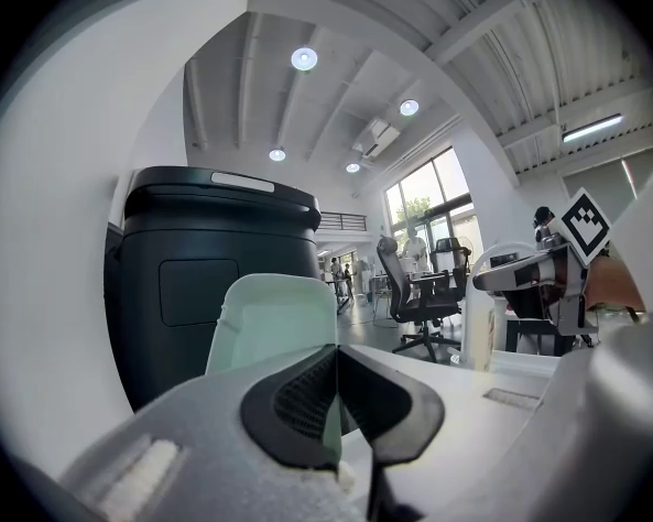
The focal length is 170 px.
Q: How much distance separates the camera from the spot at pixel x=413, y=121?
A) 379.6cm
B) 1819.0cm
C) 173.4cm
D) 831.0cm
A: A
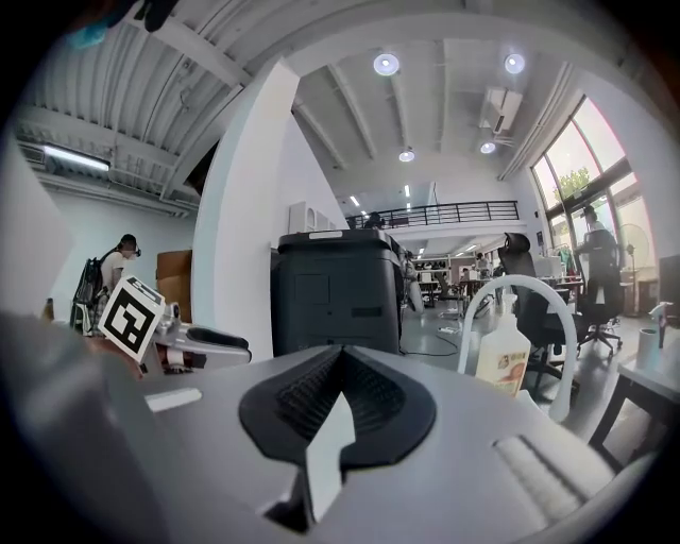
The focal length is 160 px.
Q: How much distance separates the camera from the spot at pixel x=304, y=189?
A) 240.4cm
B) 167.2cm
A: A
